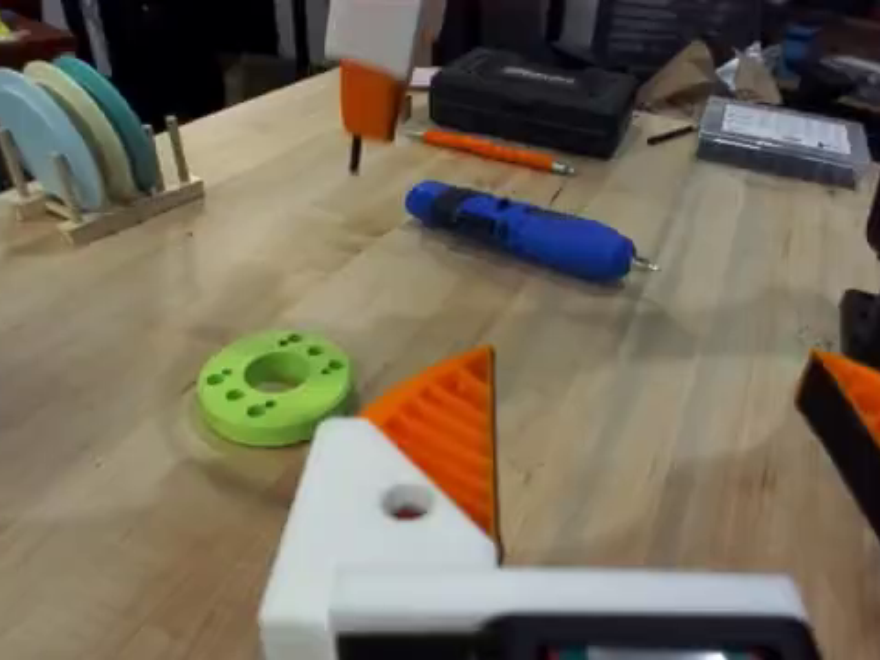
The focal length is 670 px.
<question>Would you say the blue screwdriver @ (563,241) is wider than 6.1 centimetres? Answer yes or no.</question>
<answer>no</answer>
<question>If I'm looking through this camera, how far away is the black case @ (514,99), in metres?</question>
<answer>0.765</answer>
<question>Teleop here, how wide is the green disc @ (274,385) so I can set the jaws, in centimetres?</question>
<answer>8.6</answer>
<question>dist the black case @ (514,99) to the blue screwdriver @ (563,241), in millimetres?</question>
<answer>306</answer>
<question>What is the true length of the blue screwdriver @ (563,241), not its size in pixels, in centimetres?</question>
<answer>22.1</answer>
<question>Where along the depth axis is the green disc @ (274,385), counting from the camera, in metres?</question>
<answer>0.411</answer>
